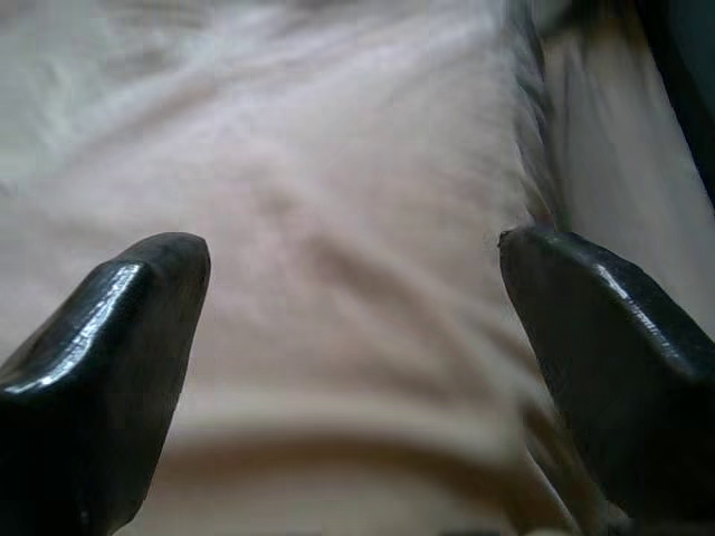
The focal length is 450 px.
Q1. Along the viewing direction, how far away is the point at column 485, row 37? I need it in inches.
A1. 16 inches

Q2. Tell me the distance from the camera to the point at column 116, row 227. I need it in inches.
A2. 11 inches

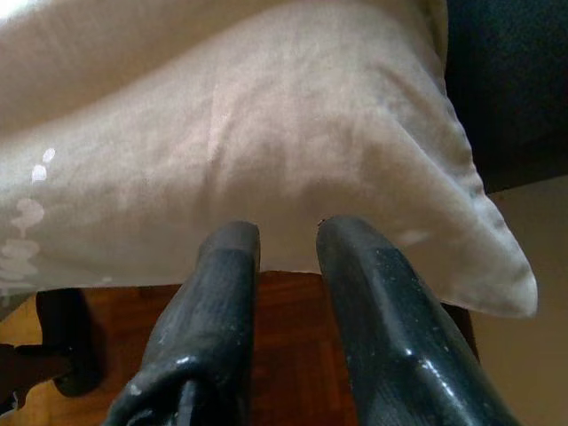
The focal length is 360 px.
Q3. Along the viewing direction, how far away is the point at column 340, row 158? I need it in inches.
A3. 6 inches

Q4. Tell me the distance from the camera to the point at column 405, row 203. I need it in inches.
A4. 6 inches

